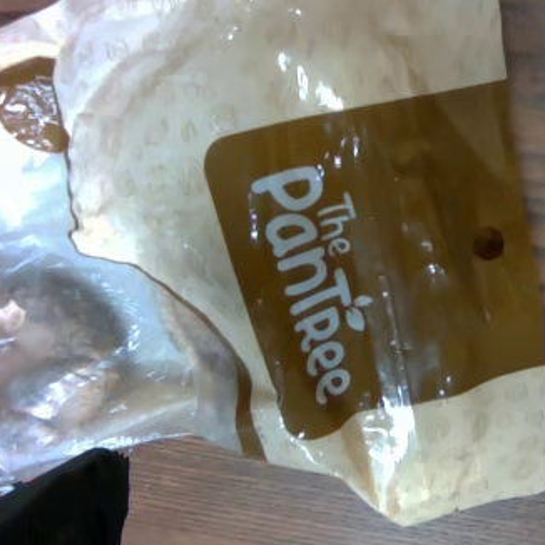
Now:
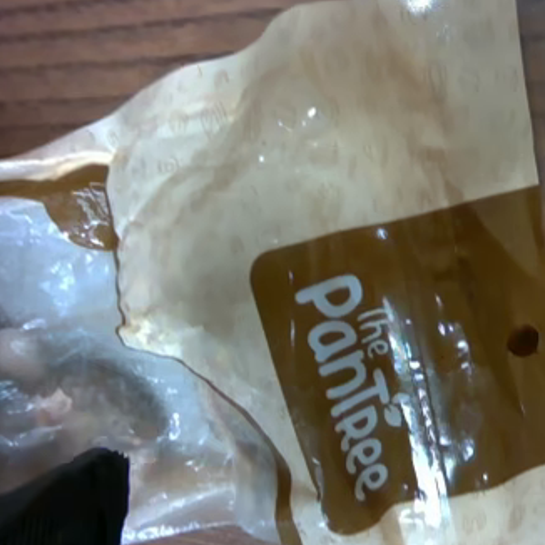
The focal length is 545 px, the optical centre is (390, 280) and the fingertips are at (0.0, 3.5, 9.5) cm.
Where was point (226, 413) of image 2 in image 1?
[187, 322]
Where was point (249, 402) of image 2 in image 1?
[208, 303]
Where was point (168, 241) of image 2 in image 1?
[118, 131]
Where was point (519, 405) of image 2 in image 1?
[483, 312]
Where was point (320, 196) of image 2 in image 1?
[277, 79]
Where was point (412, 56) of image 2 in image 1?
out of view
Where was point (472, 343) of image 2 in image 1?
[436, 244]
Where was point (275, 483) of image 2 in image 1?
[235, 390]
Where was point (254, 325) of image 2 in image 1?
[210, 217]
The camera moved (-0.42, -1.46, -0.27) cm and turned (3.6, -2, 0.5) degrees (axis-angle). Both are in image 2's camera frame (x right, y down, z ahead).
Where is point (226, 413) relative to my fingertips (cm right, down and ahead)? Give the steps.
In image 1: (187, 322)
Lens distortion: small
Corrected for the turn = (187, 322) rotated by (-3.6, 2, -0.5) degrees = (208, 358)
Shift in y = 358 - 413 = -55 px
Pixels from centre = 358 - 280 = 78 px
Depth = (focal length * move down - pixels from centre * move ahead) / shift = (545 * (-1.46) - 78 * (-0.27)) / (-55) = (-795.7 - (-21.06)) / (-55) = -774.64 / (-55) = 14.1 cm
Right of the camera = (x - centre x) * depth / focal length = (226 - 390) * 14.1 / 545 = -4.2 cm
Down from the camera = (y - centre y) * depth / focal length = (413 - 280) * 14.1 / 545 = 3.4 cm
From the fingertips = (right, down, depth) - fingertips = (-4.2, 3.4, 14.1) - (0.0, 3.5, 9.5) = (-4.2, -0.1, 4.6) cm
Would closing now pinch that exact spot? no
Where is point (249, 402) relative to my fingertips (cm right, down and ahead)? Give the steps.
In image 1: (208, 303)
Lens distortion: small
Corrected for the turn = (208, 303) rotated by (-3.6, 2, -0.5) degrees = (228, 339)
Shift in y = 339 - 402 = -63 px
Pixels from centre = 339 - 280 = 59 px
Depth = (focal length * move down - pixels from centre * move ahead) / shift = (545 * (-1.46) - 59 * (-0.27)) / (-63) = (-795.7 - (-15.93)) / (-63) = -779.77 / (-63) = 12.4 cm
Right of the camera = (x - centre x) * depth / focal length = (249 - 390) * 12.4 / 545 = -3.2 cm
Down from the camera = (y - centre y) * depth / focal length = (402 - 280) * 12.4 / 545 = 2.8 cm
From the fingertips = (right, down, depth) - fingertips = (-3.2, 2.8, 12.4) - (0.0, 3.5, 9.5) = (-3.2, -0.7, 2.9) cm
Would closing now pinch that exact spot? no
